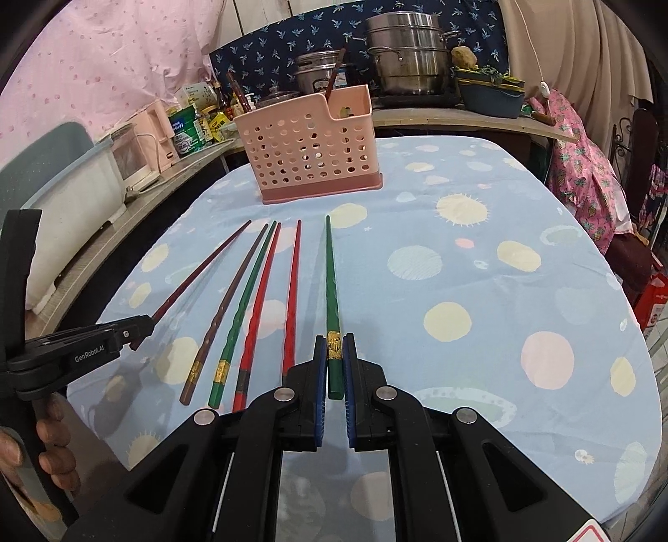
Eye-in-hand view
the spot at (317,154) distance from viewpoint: 12 inches
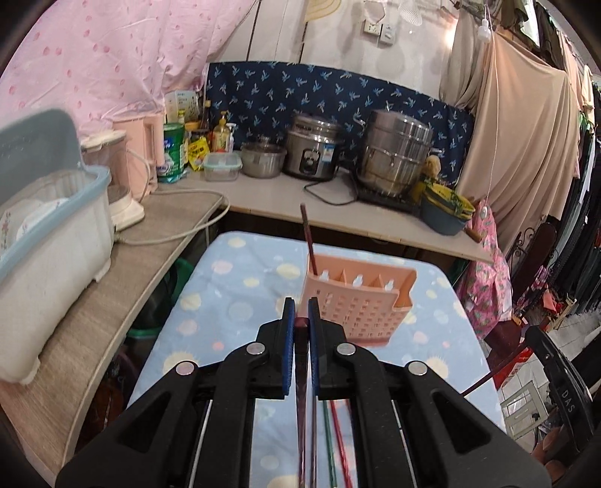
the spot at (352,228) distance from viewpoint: 27 inches
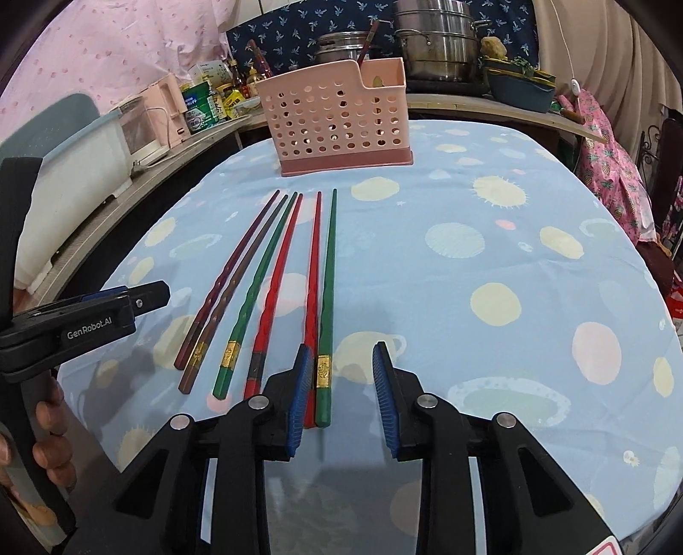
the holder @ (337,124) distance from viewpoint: 11 inches
